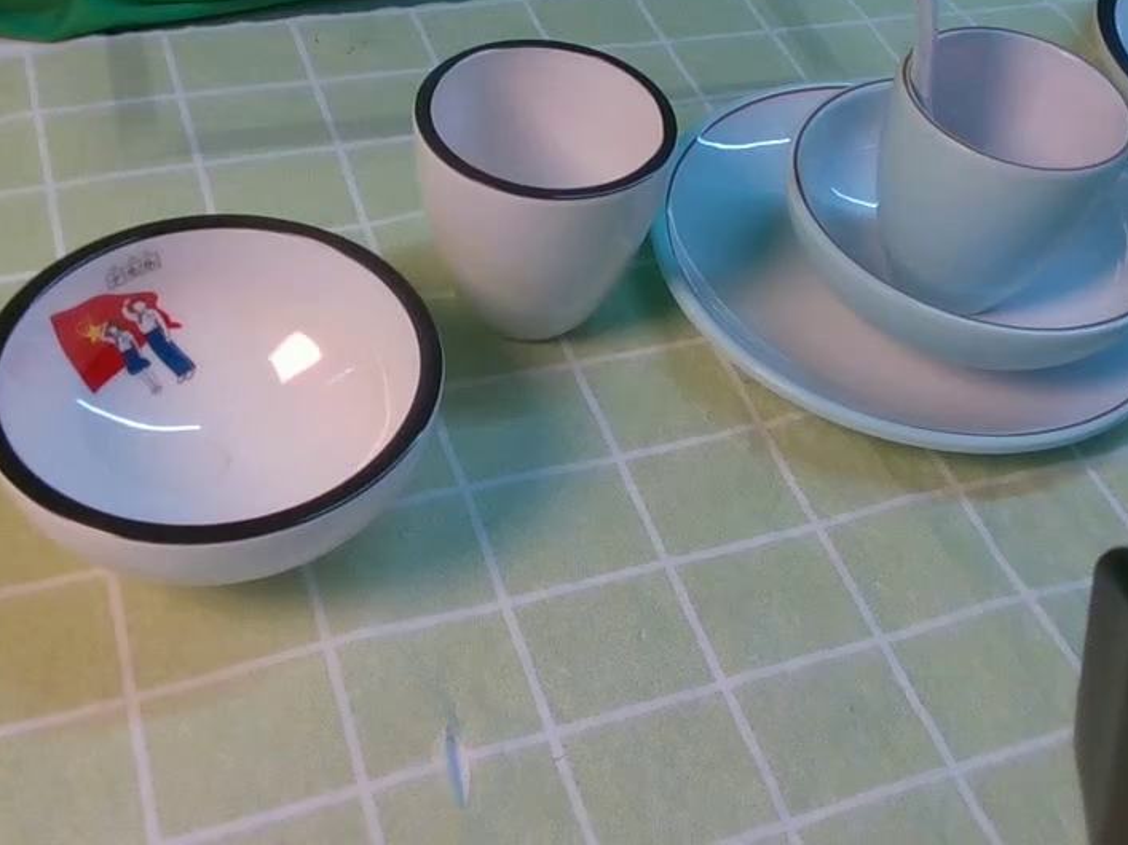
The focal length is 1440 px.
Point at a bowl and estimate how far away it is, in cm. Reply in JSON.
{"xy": [208, 377], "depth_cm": 40.9}
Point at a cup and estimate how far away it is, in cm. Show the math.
Position in the image: (548, 129)
Endpoints: (494, 327), (565, 44)
Size in the image = √((565 − 494)² + (327 − 44)²) = 292 px
Actual size ≈ 9.0 cm
Depth = focal length × actual size ÷ size in the image = 1440 × 9.0 ÷ 292 = 44.4 cm
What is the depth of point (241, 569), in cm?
33.6
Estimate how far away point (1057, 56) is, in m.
0.456
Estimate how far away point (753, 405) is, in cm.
44.8
